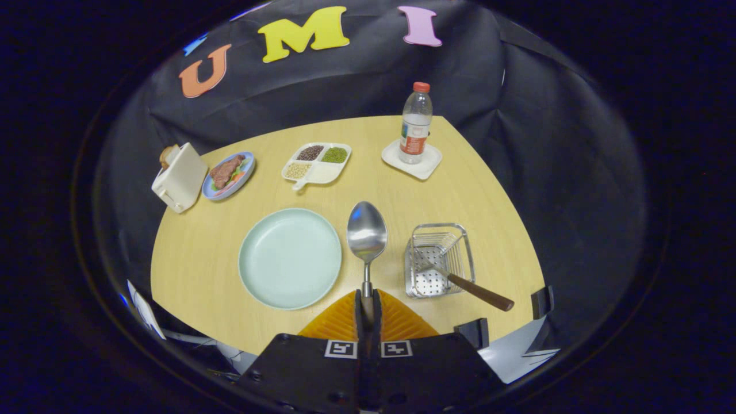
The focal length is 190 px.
How far is the blue plate at (230,175) from me, looking through this camera, in cm?
=> 42.1cm
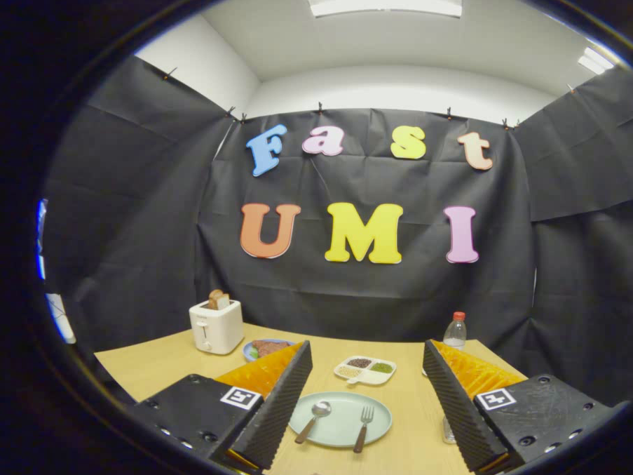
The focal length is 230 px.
How far is the bottle at (455,332) from me, looking through this camera, in cm?
=> 44.3cm
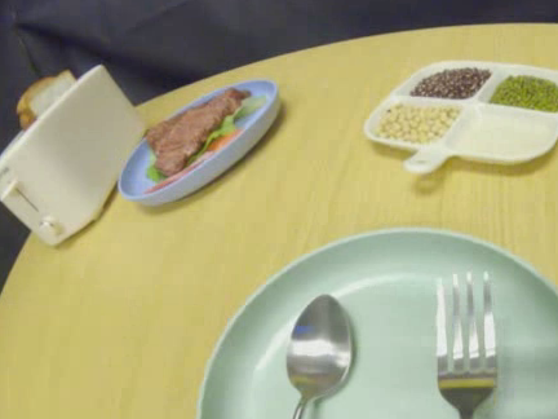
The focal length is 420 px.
How far is the pale green plate at (539,347) from me, looking through this camera, in cm?
=> 15.6cm
